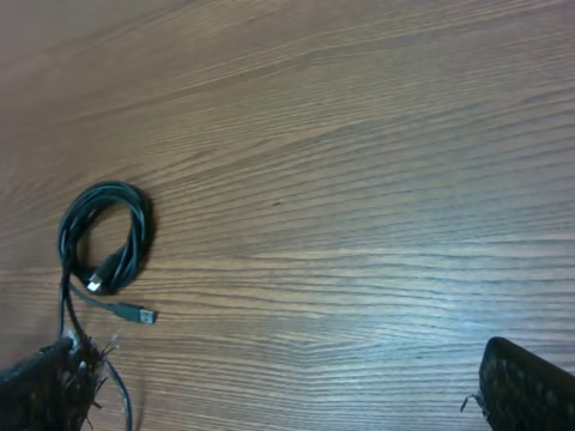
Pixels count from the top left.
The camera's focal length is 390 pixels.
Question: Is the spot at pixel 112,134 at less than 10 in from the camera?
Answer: no

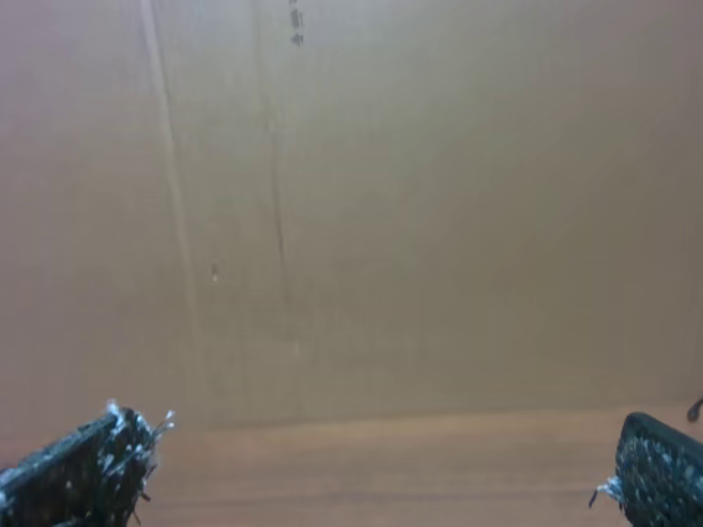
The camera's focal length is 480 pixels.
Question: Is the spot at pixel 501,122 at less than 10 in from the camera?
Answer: no

